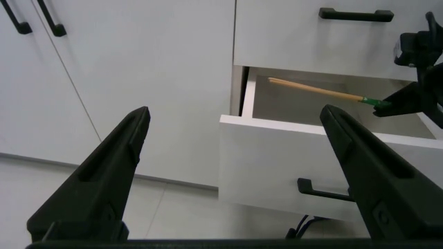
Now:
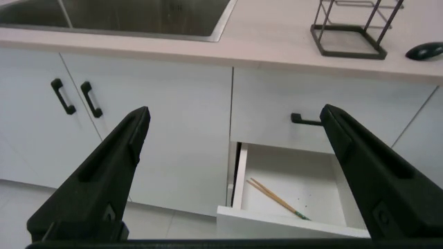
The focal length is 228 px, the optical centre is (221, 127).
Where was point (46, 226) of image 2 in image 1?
on the gripper
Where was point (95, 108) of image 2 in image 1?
[56, 24]
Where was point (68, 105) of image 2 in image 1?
[20, 21]
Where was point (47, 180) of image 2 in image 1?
[15, 147]
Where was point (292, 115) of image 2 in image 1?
[321, 10]
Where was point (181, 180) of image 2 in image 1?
[172, 135]
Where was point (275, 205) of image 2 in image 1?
hidden
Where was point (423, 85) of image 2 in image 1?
out of view
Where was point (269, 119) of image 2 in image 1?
[289, 20]
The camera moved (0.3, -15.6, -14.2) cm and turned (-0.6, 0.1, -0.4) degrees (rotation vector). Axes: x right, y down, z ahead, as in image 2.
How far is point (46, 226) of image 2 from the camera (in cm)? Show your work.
In image 1: it moves with the camera, so can't triangulate
Depth ≈ 6.3 cm
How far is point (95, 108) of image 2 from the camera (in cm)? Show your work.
In image 1: (56, 24)
Lens distortion: small
Without the rotation = (56, 24) rotated by (0.6, -0.1, 0.4) degrees = (55, 20)
Parallax in y = 20 − 108 = -88 px
Pixels from centre = 20 − 127 = -107 px
Depth = (focal length × move down − pixels from centre × move ahead) / parallax = (228 × (-15.6) − (-107) × (-14.2)) / (-88) = (-3556.8 − 1519.4) / (-88) = -5076.2 / (-88) = 57.7 cm
